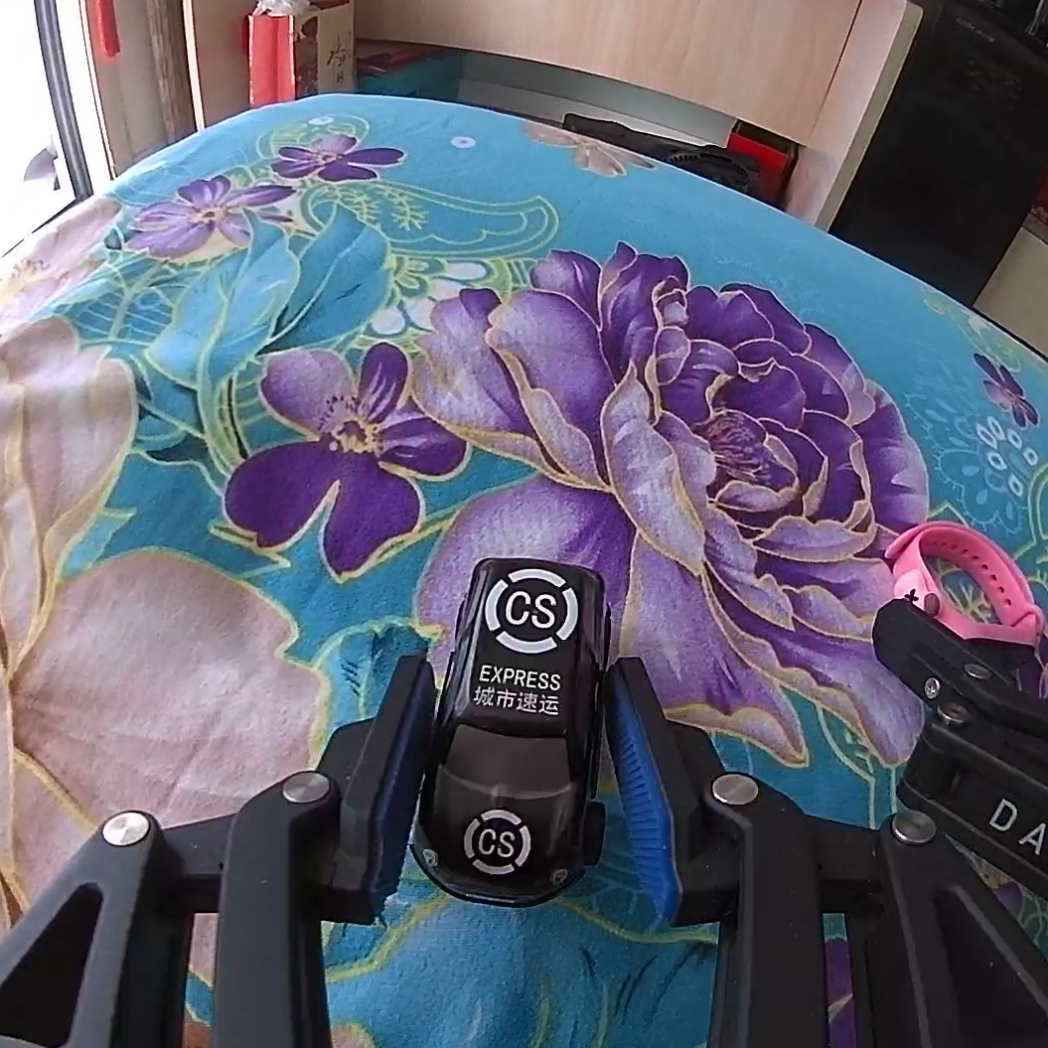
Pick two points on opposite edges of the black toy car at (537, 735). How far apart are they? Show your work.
Real span ≈ 3.0 cm
Edge pixels: (436, 718), (598, 746)
Span in pixels = √((598 − 436)² + (746 − 718)²) = 164 px
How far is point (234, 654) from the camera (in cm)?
13.0
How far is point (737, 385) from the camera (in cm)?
20.6
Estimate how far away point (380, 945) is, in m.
0.10
